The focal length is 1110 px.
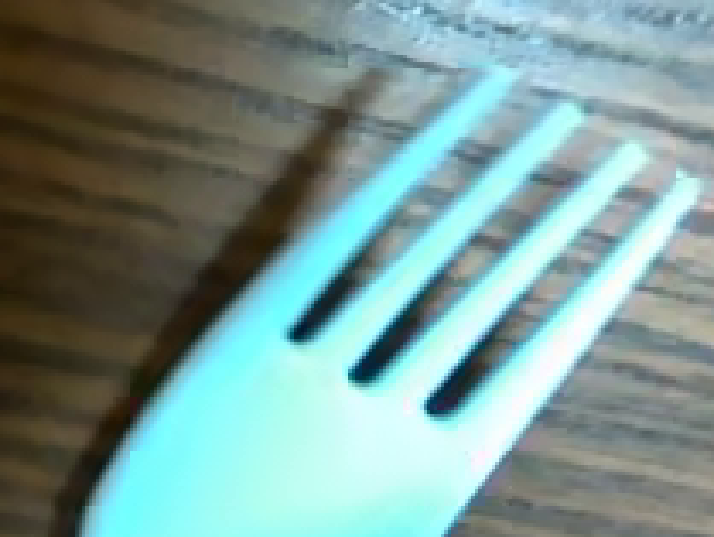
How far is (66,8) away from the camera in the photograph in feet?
0.253

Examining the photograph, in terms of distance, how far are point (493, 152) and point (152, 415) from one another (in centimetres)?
3.2

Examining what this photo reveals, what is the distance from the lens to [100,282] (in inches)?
3.22

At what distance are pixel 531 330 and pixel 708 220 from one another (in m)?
0.015

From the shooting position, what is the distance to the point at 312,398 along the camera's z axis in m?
0.082

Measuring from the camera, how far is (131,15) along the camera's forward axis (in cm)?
7.8

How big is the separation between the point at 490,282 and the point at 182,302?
0.90 inches

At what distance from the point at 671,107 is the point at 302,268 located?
29 mm

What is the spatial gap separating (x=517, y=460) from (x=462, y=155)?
2.5 centimetres

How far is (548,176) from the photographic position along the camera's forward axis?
3.38 inches

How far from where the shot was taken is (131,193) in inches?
3.18

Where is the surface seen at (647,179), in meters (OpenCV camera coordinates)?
(0.020, -0.006, 0.087)

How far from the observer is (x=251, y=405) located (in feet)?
0.268

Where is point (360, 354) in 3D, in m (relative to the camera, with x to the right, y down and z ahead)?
(0.000, 0.006, 0.083)

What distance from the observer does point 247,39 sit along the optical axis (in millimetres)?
80

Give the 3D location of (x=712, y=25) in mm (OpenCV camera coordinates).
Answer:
(24, -17, 86)

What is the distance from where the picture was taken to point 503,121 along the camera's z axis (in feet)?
0.277
